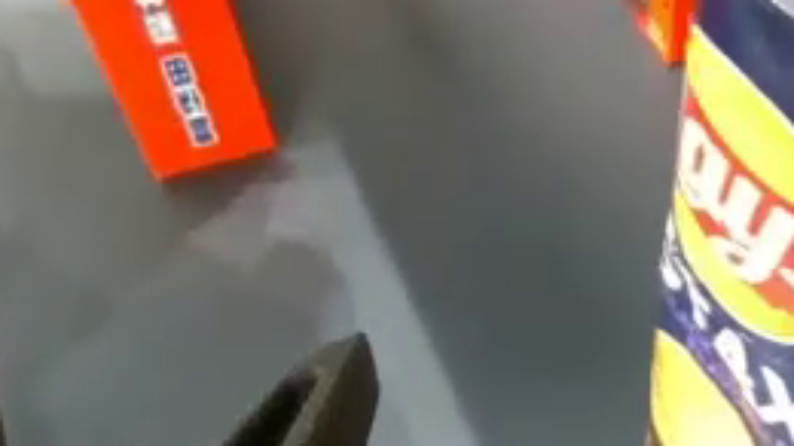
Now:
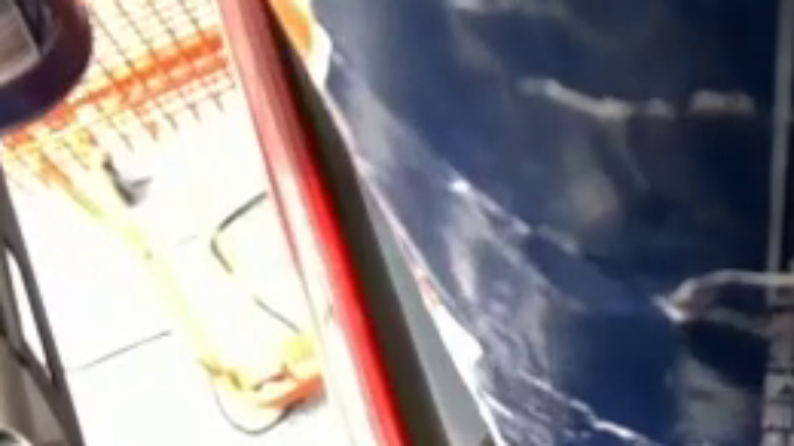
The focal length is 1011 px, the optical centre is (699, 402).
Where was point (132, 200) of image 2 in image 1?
out of view
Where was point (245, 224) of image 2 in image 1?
out of view
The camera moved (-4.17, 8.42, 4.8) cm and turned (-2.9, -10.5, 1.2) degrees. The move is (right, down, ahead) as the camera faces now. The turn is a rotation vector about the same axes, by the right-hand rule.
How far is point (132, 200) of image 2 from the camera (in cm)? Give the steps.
Same point in image 1: out of view, so can't triangulate
Estimated depth ≈ 145.8 cm
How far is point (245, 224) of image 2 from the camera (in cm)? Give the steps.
Same point in image 1: out of view, so can't triangulate
Estimated depth ≈ 139.8 cm
